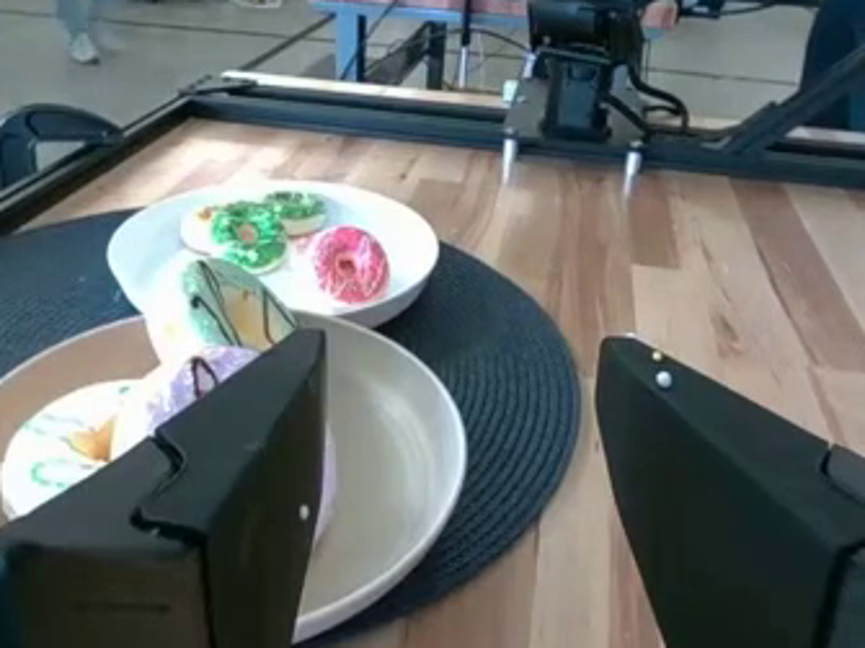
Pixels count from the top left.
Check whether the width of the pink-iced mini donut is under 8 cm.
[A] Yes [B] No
A
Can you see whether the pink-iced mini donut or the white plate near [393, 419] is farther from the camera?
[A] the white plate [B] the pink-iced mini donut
B
